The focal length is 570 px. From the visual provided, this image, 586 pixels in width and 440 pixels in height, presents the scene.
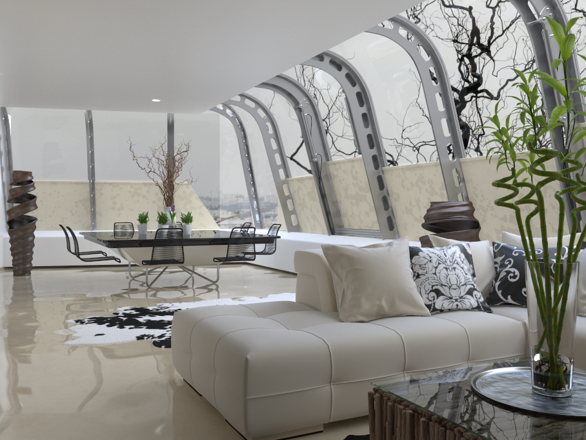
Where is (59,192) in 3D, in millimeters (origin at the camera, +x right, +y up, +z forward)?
(-4656, 556, 11536)

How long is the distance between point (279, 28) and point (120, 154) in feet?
22.9

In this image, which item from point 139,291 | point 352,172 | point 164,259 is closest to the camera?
point 164,259

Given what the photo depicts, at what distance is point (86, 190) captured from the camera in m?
11.6

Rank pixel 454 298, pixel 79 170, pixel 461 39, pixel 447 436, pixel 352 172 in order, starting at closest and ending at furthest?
1. pixel 447 436
2. pixel 454 298
3. pixel 461 39
4. pixel 352 172
5. pixel 79 170

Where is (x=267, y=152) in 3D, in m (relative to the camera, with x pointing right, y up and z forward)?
(-0.47, 1.25, 10.56)

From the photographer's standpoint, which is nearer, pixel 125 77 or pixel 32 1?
pixel 32 1

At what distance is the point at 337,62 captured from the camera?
7.64m

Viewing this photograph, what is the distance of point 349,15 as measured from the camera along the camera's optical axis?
5.13 meters

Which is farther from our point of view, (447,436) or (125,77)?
(125,77)

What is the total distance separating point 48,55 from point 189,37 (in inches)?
73.5

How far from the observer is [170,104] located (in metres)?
9.61

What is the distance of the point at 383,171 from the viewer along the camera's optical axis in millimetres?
7981

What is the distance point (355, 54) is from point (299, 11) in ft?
8.04

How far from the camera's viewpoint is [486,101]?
19.8 feet

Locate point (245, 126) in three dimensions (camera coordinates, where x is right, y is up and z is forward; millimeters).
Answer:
(-973, 1912, 11767)

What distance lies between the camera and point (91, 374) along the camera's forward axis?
4033mm

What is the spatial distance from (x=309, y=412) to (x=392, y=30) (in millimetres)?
4584

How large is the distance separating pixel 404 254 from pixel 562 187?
233 centimetres

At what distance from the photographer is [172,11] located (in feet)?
16.6

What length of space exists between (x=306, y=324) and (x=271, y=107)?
24.4 ft

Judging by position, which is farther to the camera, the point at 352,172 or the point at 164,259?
the point at 352,172

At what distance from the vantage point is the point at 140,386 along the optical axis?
375 centimetres
